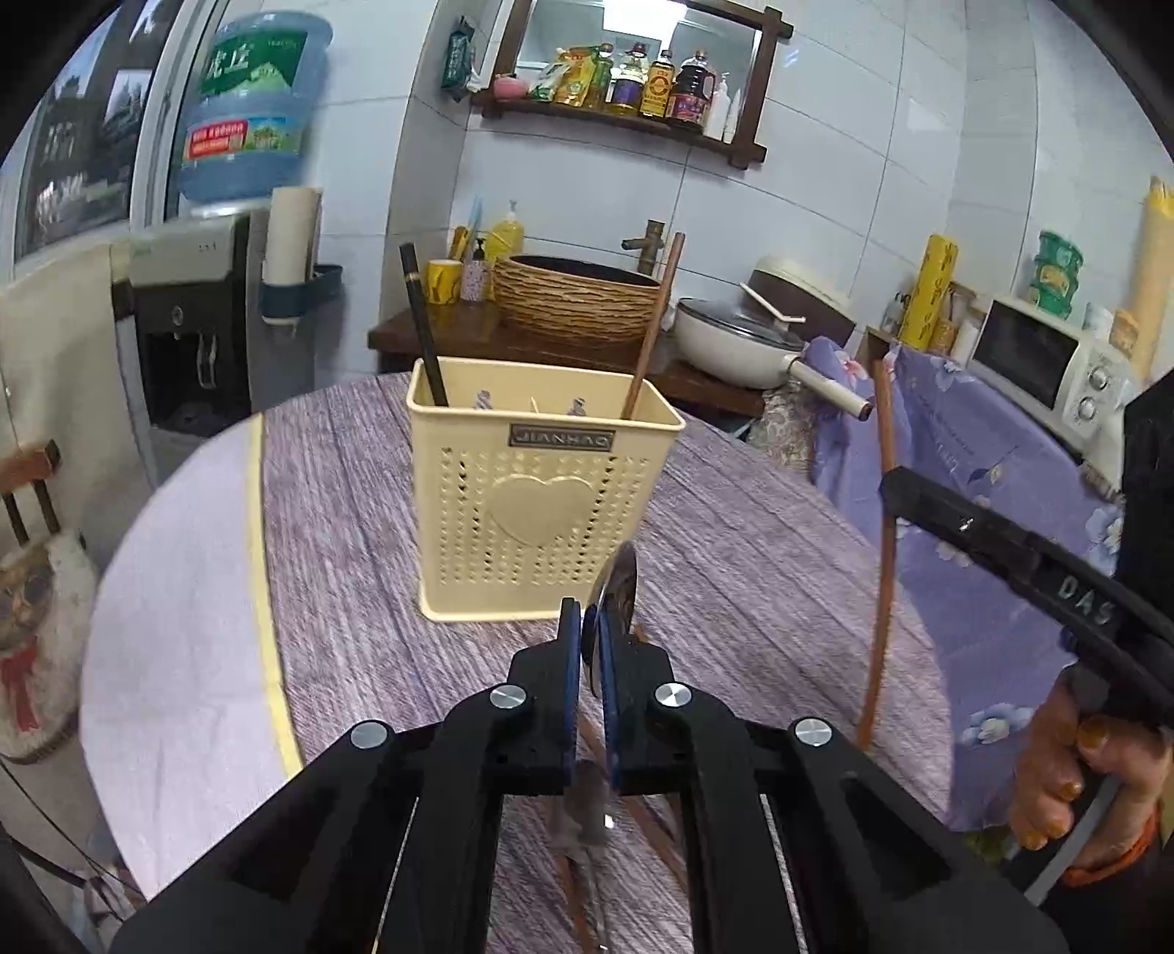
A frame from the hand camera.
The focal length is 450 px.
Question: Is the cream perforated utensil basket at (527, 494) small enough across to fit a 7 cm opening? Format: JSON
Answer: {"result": false}

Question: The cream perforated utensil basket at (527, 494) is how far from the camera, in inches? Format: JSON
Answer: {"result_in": 9.1}

